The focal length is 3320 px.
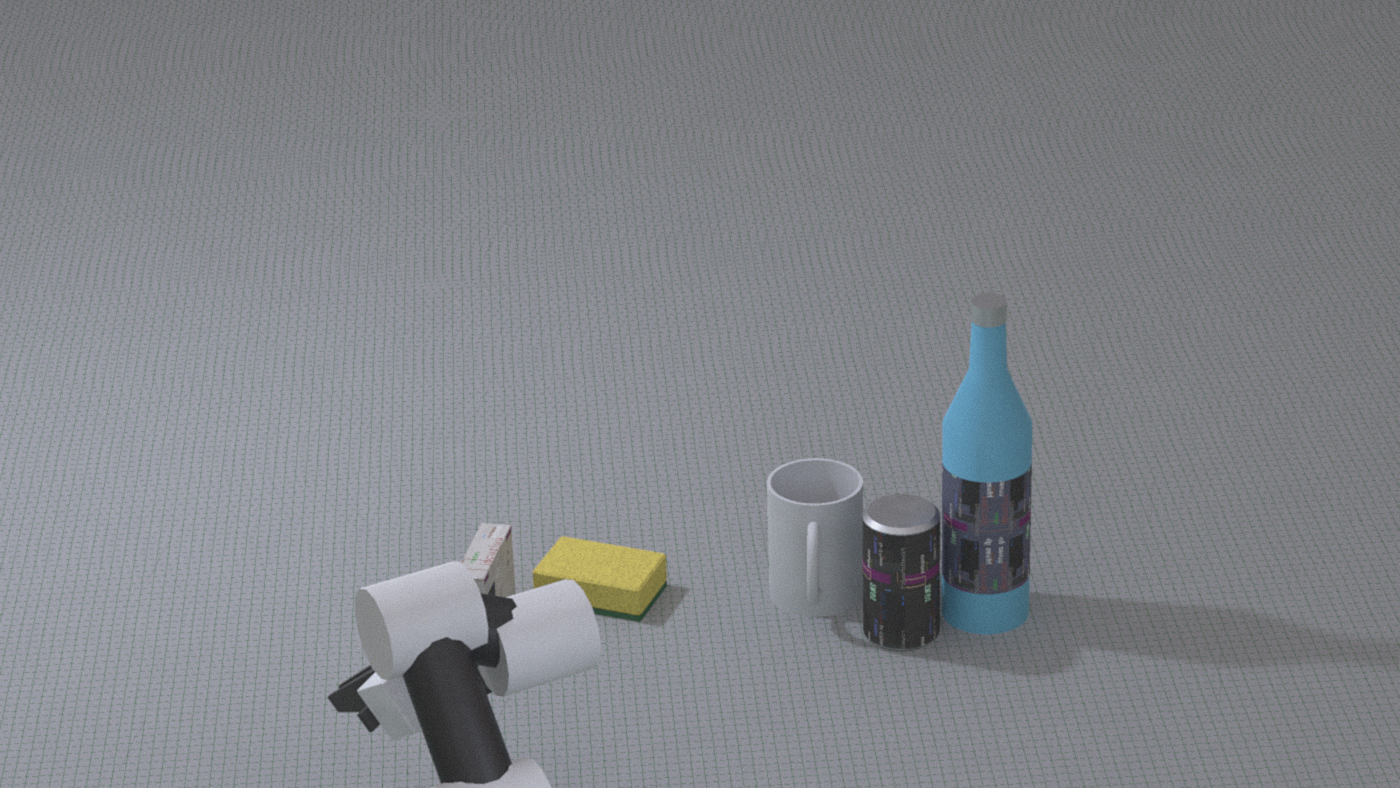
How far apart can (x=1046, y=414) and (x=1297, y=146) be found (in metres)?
0.713

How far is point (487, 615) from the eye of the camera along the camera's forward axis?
2.396 m

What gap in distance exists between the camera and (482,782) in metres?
2.345

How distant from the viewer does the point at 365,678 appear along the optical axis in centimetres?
256.4

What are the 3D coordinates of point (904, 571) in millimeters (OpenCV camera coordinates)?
(172, 149, 2795)

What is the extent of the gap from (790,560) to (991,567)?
176 millimetres

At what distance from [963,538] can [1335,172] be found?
41.80 inches

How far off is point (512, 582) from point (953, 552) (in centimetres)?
39.0

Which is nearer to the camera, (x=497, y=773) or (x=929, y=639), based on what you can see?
(x=497, y=773)

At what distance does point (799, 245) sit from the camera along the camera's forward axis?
3563 mm

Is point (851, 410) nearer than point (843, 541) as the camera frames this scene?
No

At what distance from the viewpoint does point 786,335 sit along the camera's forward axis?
3374mm

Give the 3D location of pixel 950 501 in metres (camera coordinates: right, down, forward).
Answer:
(0.213, 0.091, 2.817)

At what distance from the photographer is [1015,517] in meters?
2.812

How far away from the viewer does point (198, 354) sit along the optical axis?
11.073 feet

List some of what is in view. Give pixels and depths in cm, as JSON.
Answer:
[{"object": "sponge", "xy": [606, 575], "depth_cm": 289.7}, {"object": "bottle", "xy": [986, 486], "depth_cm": 279.0}]

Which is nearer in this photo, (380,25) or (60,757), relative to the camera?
(60,757)

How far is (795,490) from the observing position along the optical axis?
2.920 m
